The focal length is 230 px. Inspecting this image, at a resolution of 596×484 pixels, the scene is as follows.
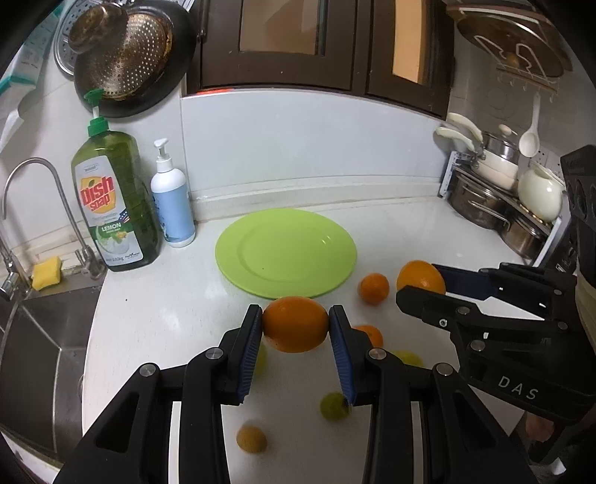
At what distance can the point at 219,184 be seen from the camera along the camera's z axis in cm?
42.0

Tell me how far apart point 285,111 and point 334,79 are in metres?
0.174

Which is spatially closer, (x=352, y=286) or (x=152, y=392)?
(x=152, y=392)

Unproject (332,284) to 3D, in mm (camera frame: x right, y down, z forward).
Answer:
(49, 42, 300)

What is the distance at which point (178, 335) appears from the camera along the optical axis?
0.240m

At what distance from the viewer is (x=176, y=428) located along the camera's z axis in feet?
0.497

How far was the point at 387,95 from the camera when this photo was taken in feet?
1.510

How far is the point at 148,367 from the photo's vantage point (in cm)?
6.5

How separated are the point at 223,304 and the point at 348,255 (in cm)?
19.8

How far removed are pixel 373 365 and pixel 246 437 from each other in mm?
152

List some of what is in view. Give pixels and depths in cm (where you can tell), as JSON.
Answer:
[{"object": "rack", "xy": [525, 211]}, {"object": "dish soap bottle", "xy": [115, 201], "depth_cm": 24.1}, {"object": "sink", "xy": [41, 335]}, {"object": "green plate", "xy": [238, 245], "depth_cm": 36.3}, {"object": "white pump bottle", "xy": [172, 201], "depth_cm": 31.1}]

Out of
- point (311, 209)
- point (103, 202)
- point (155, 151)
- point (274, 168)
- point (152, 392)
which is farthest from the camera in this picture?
point (311, 209)

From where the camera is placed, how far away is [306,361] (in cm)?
22.9

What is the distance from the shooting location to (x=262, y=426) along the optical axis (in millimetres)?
170

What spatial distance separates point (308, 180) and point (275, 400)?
42.2 cm

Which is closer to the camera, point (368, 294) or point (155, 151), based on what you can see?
point (368, 294)

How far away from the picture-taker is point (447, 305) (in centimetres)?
10.1

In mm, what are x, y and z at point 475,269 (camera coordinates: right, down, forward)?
(370, 34, 362)
